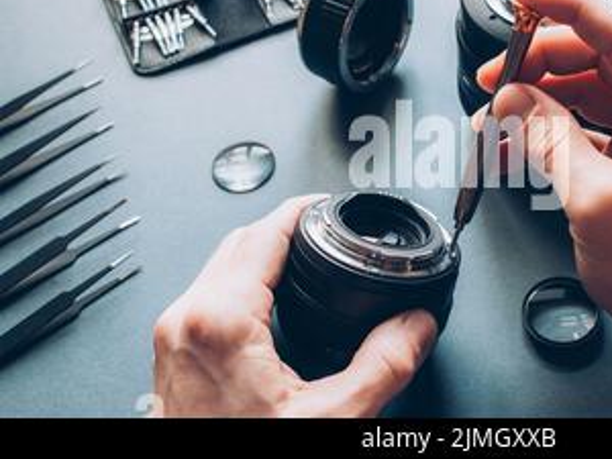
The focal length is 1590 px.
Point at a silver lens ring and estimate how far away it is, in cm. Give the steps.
Position in the image: (376, 251)
Edges: (300, 225), (449, 260)
Span in pixels = sqrt((449 - 300)^2 + (260 - 225)^2) = 153 px
Real span: about 6.3 cm
Distance from the camera = focal length * real span / span in pixels = 1590 * 6.3 / 153 = 65.5 cm
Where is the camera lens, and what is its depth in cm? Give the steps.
Position in the image: (362, 272)
Edges: (278, 321), (439, 225)
Span in pixels = sqrt((439 - 278)^2 + (321 - 225)^2) = 187 px
Real span: about 7.7 cm
Distance from the camera = focal length * real span / span in pixels = 1590 * 7.7 / 187 = 65.5 cm
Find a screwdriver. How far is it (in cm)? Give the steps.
Position in the image: (478, 156)
Edges: (451, 249), (529, 9)
Span in pixels = sqrt((529 - 451)^2 + (249 - 9)^2) = 252 px
Real span: about 10.7 cm
Distance from the camera = focal length * real span / span in pixels = 1590 * 10.7 / 252 = 67.5 cm
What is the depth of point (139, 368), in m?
0.701
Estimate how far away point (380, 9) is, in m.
0.776
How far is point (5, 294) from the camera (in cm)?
71.7
